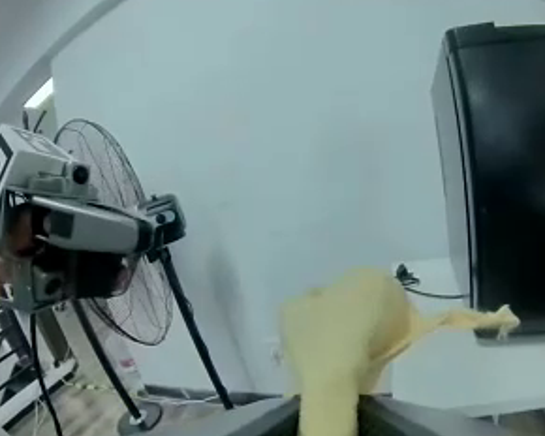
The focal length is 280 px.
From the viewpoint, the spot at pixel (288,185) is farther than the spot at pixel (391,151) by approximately 6 inches.
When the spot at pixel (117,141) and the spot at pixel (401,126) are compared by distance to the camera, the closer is the spot at pixel (401,126).
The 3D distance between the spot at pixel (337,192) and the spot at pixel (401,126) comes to 13 inches.
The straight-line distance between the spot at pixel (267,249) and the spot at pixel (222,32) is 35 inches.
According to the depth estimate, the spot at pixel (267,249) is 45 inches from the camera.
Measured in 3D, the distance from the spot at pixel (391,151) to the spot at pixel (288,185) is 16 inches.
